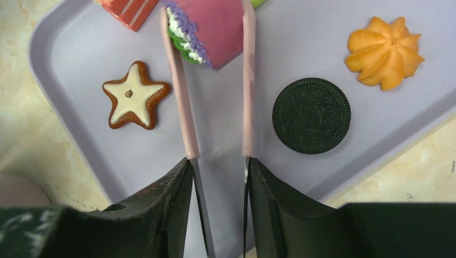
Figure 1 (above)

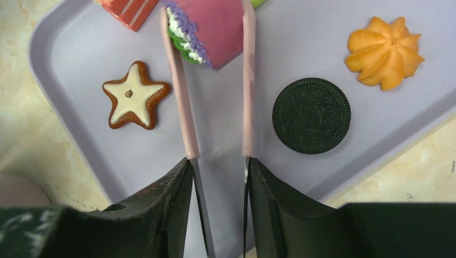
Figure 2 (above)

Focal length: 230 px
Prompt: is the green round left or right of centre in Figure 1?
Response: Right.

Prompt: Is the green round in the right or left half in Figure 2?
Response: Right.

